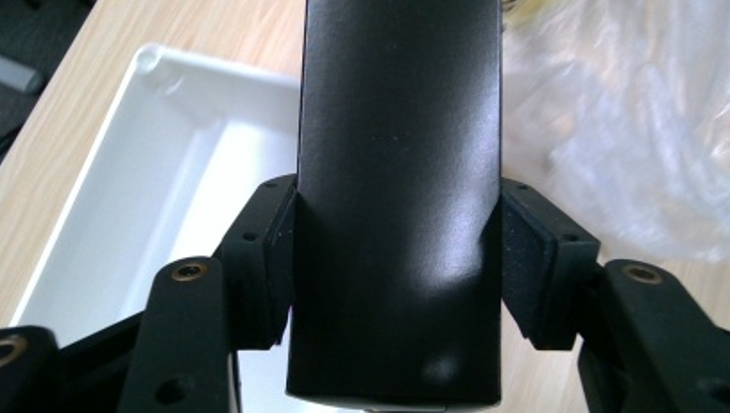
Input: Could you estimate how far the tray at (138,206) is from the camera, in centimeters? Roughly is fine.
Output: 28 centimeters
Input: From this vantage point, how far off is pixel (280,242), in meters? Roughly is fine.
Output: 0.09 meters
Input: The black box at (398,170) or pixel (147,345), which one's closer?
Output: Pixel (147,345)
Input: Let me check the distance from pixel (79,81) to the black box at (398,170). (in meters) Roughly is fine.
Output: 0.39 meters
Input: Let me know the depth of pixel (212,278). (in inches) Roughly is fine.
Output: 3 inches
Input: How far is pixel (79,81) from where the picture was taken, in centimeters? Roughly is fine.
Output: 35 centimeters
